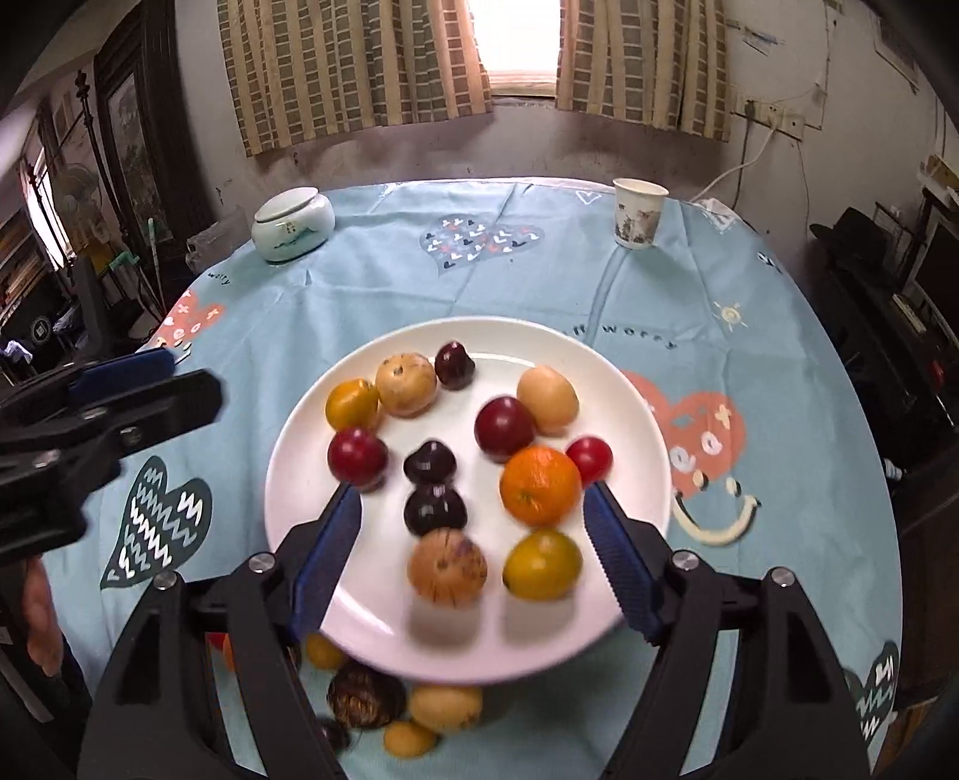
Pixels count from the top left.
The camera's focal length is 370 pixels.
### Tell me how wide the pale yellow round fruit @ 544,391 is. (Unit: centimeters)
3.1 cm

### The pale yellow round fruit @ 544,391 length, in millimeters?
44 mm

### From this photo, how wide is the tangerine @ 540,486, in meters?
0.043 m

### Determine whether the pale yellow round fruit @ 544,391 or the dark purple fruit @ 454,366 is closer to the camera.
the pale yellow round fruit

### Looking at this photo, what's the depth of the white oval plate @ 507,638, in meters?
0.165 m

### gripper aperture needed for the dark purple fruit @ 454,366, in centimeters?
2.8 cm

